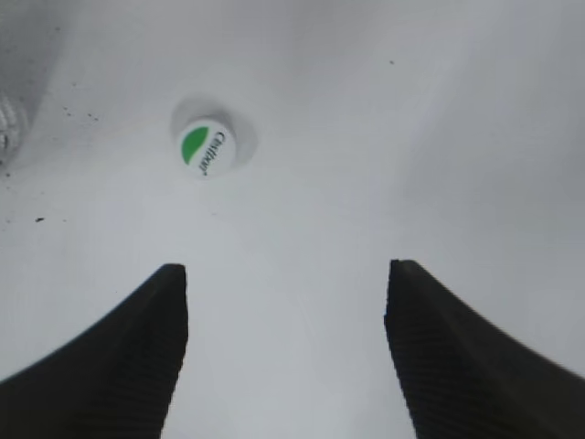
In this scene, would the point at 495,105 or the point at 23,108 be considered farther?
the point at 495,105

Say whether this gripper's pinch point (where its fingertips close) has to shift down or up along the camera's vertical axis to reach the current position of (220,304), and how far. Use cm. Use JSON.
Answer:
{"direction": "down", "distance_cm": 3.1}

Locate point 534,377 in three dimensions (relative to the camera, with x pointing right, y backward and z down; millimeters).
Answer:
(37, -69, 27)

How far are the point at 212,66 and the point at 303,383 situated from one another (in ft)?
0.611

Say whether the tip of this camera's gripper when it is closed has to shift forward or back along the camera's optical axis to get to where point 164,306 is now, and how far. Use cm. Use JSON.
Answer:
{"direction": "back", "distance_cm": 2.1}

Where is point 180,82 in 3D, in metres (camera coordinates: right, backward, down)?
(-0.055, -0.217, -0.058)

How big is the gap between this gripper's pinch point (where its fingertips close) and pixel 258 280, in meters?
0.129

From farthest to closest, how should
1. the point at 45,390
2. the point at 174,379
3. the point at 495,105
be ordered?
the point at 495,105 > the point at 174,379 > the point at 45,390

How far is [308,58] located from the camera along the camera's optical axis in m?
0.219

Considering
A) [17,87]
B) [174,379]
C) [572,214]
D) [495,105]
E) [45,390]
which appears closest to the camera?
[45,390]

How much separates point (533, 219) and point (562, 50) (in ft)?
0.294

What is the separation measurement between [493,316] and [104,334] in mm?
244

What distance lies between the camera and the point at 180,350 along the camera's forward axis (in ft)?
0.371

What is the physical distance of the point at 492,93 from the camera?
23.2cm

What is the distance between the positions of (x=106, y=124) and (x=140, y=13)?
0.178 ft

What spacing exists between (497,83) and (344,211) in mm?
102

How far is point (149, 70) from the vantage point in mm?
214

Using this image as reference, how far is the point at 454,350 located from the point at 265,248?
170 mm

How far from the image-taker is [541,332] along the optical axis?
275 millimetres

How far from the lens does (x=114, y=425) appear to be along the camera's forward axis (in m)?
0.074

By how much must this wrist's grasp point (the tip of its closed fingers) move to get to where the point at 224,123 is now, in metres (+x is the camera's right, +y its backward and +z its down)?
(-0.033, -0.098, -0.064)

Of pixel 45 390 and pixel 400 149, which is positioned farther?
pixel 400 149

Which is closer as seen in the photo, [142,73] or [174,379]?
[174,379]

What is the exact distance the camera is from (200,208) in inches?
9.22

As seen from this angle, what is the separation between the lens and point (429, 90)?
228 mm

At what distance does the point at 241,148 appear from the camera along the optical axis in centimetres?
22.8

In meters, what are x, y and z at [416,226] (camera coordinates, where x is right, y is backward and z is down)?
(0.067, -0.248, 0.013)
